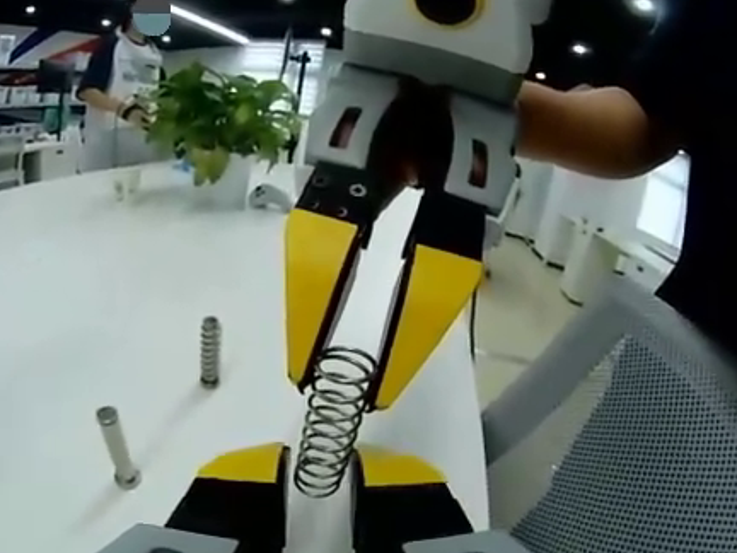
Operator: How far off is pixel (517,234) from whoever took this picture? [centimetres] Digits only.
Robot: 516.7
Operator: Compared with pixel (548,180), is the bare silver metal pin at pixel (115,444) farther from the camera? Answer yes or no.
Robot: No
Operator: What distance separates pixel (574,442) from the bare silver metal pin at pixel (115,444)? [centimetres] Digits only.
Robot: 29.9
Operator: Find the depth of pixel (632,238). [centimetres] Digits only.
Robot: 341.2
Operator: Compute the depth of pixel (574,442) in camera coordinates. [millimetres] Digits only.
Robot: 219
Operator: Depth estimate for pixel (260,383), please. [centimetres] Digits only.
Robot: 26.8
